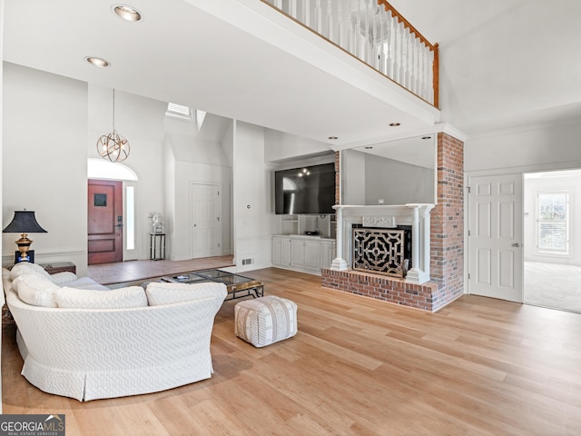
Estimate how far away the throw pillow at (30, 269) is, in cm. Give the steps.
Opposite edges: (9, 275), (50, 274)
Real size ≈ 37.4 cm
Size in the image = √((50 - 9)² + (275 - 274)²) = 41 px
Focal length ≈ 320 px
Depth = focal length · real size / size in the image = 320 · 37.4 / 41 = 291.9 cm
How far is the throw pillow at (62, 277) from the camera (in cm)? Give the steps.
Opposite edges: (52, 280), (76, 275)
Real size ≈ 28.5 cm
Size in the image = √((76 - 52)² + (280 - 275)²) = 25 px
Depth = focal length · real size / size in the image = 320 · 28.5 / 25 = 364.8 cm
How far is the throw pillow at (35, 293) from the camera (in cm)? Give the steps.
Opposite edges: (12, 283), (59, 288)
Real size ≈ 34.1 cm
Size in the image = √((59 - 12)² + (288 - 283)²) = 47 px
Depth = focal length · real size / size in the image = 320 · 34.1 / 47 = 232.2 cm
